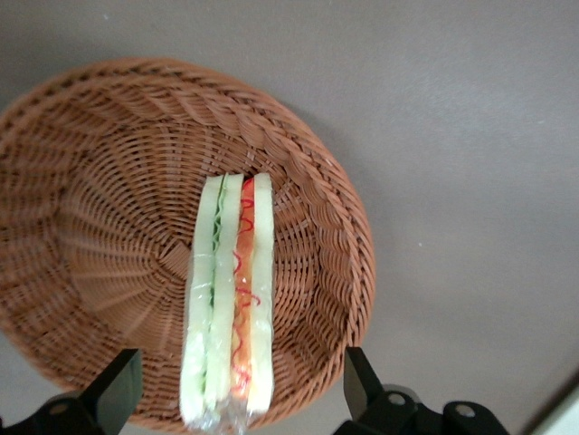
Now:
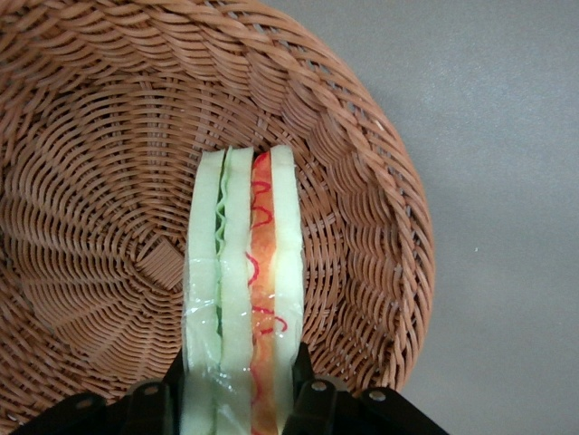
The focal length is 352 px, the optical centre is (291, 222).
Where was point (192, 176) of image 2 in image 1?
[199, 194]
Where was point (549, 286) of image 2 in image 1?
[477, 272]
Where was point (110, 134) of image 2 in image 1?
[139, 165]
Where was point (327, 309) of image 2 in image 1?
[305, 293]
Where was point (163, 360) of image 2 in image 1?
[180, 335]
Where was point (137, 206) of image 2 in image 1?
[160, 217]
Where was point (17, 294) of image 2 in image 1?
[68, 285]
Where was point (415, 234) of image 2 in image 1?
[358, 236]
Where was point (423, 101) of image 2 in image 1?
[371, 135]
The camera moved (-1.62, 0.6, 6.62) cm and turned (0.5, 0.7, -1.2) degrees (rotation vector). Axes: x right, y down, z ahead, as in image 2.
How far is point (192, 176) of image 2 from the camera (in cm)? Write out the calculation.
Match in image 1: (199, 194)
Lens distortion: small
With the camera's turn undone = (199, 194) rotated by (-0.5, -0.7, 1.2) degrees = (195, 195)
Shift in y = 195 - 176 = 19 px
Pixels from centre = 195 - 222 = -27 px
Depth = (focal length × move down - pixels from centre × move ahead) / shift = (352 × 0.6 - (-27) × 6.62) / 19 = (211.2 - (-178.74)) / 19 = 389.94 / 19 = 20.5 cm
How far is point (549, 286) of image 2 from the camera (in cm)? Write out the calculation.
Match in image 1: (477, 272)
Lens distortion: small
With the camera's turn undone = (477, 272) rotated by (-0.5, -0.7, 1.2) degrees = (471, 279)
Shift in x = 471 - 549 = -78 px
Pixels from centre = 471 - 291 = 180 px
Depth = (focal length × move right - pixels from centre × move ahead) / shift = (352 × (-1.62) - 180 × 6.62) / (-78) = (-570.24 - 1191.6) / (-78) = -1761.84 / (-78) = 22.6 cm
